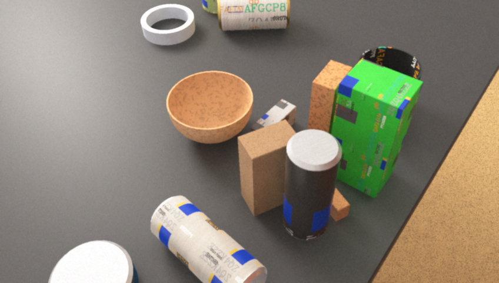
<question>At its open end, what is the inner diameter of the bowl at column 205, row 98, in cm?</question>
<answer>11.1</answer>
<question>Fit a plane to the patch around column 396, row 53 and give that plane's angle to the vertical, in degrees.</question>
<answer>0</answer>
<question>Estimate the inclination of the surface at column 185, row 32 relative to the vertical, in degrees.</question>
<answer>0</answer>
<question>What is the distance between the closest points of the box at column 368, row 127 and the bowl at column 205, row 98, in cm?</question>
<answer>11.4</answer>
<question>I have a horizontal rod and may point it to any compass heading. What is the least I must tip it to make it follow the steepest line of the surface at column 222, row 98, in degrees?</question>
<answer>50</answer>
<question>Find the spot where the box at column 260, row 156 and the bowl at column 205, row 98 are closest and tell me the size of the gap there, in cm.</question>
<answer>6.7</answer>
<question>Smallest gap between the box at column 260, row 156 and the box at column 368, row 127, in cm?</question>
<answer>5.3</answer>
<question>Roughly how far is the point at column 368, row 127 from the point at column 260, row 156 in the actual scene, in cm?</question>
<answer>12.2</answer>
